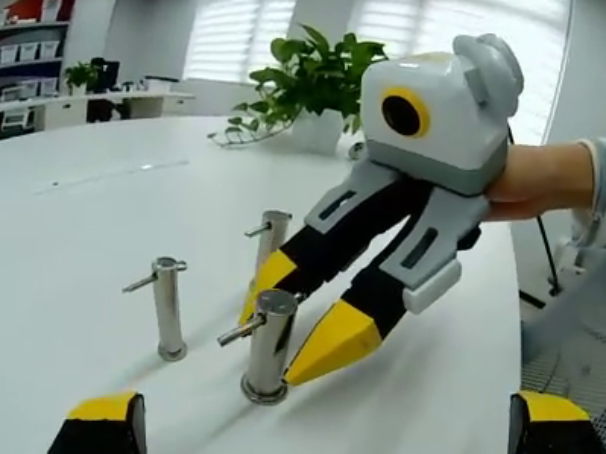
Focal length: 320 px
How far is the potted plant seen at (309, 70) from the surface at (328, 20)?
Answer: 223.1 centimetres
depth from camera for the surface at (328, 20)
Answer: 243.7 centimetres
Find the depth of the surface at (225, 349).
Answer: 18.7 centimetres
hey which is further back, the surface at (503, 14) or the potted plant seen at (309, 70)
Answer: The surface at (503, 14)
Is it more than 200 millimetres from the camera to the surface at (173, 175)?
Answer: Yep
